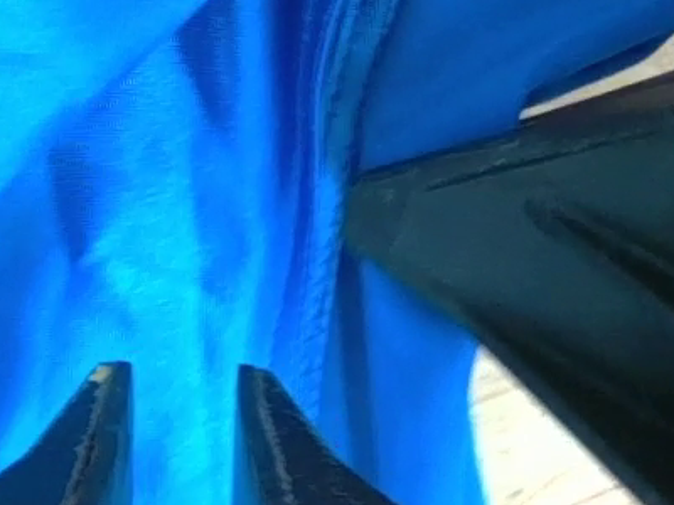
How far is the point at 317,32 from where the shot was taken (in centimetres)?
18.4

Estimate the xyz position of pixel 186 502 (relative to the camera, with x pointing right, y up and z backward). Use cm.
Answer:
(-3.0, -4.9, -21.1)

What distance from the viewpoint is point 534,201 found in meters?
0.16

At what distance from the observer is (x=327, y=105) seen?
0.620 feet

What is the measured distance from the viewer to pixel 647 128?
0.15 meters

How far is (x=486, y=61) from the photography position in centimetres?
17.9

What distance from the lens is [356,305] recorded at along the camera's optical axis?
0.20 meters

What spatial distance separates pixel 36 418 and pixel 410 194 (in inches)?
3.03

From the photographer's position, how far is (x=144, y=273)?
0.632ft

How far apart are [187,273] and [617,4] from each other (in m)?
0.08

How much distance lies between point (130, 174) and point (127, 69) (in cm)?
1.9

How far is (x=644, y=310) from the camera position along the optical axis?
15.4cm

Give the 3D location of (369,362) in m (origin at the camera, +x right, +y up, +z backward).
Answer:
(0.005, -0.021, -0.209)

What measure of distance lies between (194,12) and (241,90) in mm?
16

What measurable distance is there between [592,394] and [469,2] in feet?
0.21

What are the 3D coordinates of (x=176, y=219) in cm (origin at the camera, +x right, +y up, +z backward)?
(-2.9, 0.6, -19.1)

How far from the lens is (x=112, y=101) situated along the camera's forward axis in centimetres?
18.0
